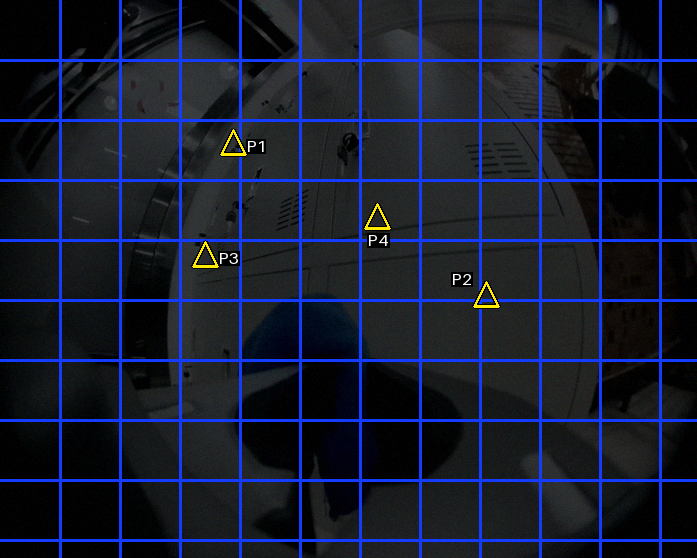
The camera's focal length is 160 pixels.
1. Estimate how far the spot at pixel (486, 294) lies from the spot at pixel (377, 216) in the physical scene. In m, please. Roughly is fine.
0.13 meters
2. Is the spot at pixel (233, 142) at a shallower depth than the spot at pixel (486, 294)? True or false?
false
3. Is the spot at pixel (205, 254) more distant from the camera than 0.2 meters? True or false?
true
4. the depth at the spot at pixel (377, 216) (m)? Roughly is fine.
0.17 meters
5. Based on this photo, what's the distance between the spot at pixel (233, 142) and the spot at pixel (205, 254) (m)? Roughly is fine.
0.63 meters
